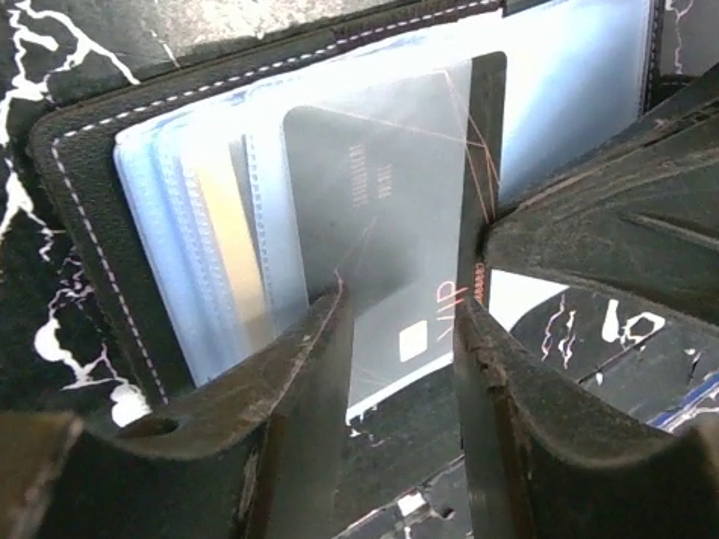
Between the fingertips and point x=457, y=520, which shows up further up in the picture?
In the picture, the fingertips appear further up.
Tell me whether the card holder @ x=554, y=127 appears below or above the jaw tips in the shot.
The card holder @ x=554, y=127 appears above the jaw tips in the shot.
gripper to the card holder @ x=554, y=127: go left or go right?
To line up with the card holder @ x=554, y=127, the gripper must shift right.
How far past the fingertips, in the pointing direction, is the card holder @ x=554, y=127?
Moving straight along its axis, the tool tip reaches the level of the card holder @ x=554, y=127 after 4.6 cm.
